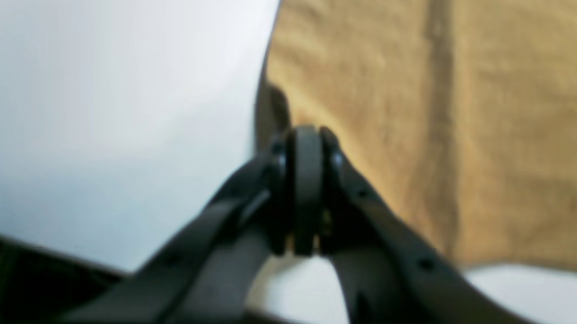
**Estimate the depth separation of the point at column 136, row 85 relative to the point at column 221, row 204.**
6.2 cm

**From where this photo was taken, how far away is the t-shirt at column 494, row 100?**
18.2 cm

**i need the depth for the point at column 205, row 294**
6.1 cm

